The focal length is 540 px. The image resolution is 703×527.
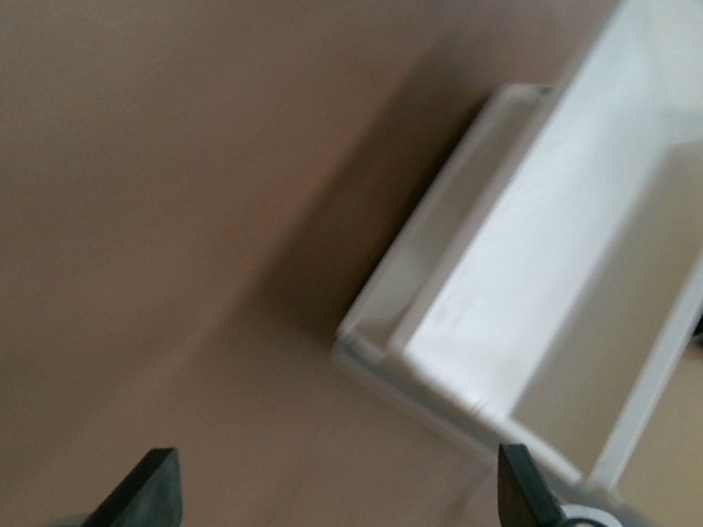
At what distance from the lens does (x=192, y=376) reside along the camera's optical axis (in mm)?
354

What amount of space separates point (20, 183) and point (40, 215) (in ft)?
0.059

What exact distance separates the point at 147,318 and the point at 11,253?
8.0 cm

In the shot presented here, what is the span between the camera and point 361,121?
37.8cm

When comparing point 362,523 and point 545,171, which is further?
point 362,523

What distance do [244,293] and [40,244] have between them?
0.406 feet

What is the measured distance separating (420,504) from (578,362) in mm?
310

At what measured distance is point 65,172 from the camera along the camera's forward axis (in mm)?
274

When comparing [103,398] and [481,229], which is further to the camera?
[103,398]

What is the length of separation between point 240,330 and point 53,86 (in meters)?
0.181

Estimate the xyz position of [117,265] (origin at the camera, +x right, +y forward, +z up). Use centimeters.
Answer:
(-13.0, 30.3, -0.1)

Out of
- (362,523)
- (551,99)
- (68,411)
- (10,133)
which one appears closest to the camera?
(10,133)

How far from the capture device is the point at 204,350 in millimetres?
354

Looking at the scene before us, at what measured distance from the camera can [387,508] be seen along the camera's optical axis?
539 mm

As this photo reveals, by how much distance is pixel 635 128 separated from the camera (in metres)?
0.345

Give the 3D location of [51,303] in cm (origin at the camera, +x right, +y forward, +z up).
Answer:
(-15.7, 28.8, -2.1)

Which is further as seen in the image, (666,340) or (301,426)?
(301,426)

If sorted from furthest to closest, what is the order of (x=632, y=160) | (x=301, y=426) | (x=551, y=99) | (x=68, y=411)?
1. (x=301, y=426)
2. (x=632, y=160)
3. (x=68, y=411)
4. (x=551, y=99)

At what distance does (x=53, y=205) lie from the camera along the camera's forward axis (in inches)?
10.84

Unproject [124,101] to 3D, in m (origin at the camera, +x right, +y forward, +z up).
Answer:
(-0.118, 0.281, 0.084)

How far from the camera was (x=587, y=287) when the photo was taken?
363 millimetres

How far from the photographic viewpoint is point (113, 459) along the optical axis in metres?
0.336

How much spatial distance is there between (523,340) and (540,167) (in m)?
0.115
